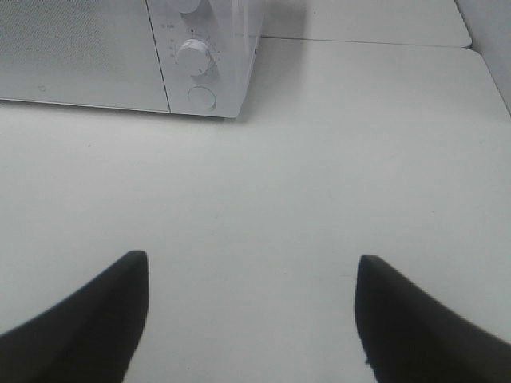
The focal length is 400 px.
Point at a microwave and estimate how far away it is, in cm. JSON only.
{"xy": [165, 56], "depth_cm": 45.2}
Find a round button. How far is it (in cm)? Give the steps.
Location: (201, 97)
Edge pixels: (188, 98), (215, 98)
Size in pixels = 215 - 188 = 27 px
True size: about 3.3 cm
Depth = focal length * true size / size in pixels = 400 * 3.3 / 27 = 48.9 cm
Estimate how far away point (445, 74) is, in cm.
59.1
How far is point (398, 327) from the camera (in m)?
0.094
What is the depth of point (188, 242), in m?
0.413
